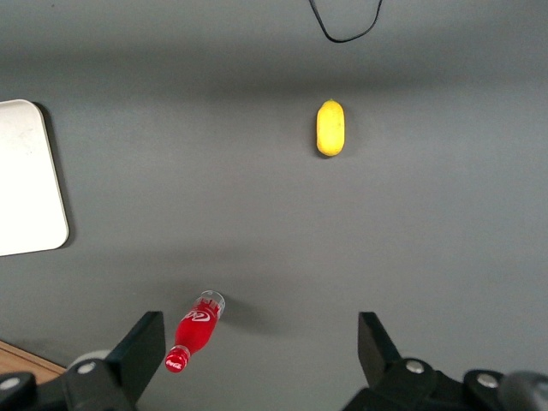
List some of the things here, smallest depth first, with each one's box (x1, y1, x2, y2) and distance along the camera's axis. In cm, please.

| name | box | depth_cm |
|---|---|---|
| red soda bottle | [165, 290, 225, 372] | 48.4 |
| yellow oblong object | [317, 99, 345, 157] | 50.7 |

